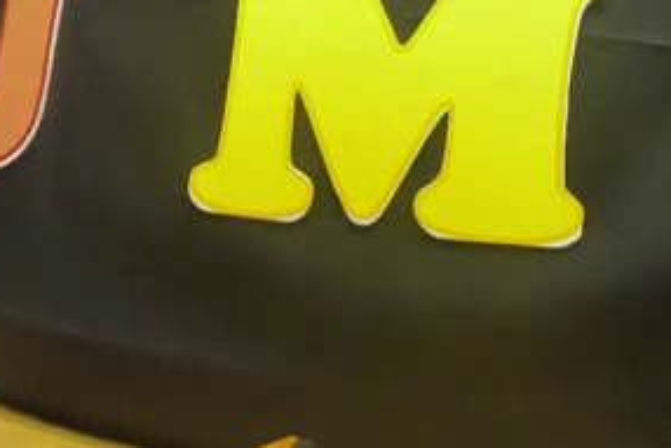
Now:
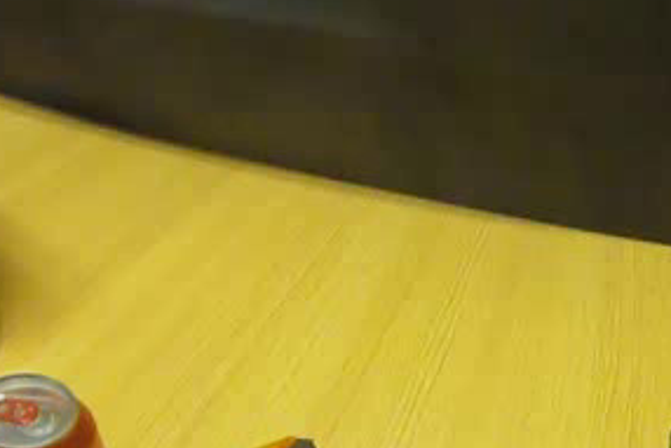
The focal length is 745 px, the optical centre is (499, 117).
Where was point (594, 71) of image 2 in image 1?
[499, 389]
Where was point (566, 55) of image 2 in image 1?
[474, 378]
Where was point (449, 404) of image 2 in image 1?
out of view
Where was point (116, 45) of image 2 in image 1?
[76, 366]
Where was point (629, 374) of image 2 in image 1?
out of view
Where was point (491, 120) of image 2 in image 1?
[416, 431]
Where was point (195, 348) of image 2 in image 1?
out of view
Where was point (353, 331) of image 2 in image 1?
out of view
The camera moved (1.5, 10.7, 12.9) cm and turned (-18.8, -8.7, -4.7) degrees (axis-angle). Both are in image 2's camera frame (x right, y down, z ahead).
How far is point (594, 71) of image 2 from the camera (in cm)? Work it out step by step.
Match in image 1: (499, 389)
Lens distortion: too large to triangulate
Estimated depth ~ 58.4 cm
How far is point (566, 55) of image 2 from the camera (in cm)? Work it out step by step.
Match in image 1: (474, 378)
Lens distortion: too large to triangulate
Estimated depth ~ 58.1 cm
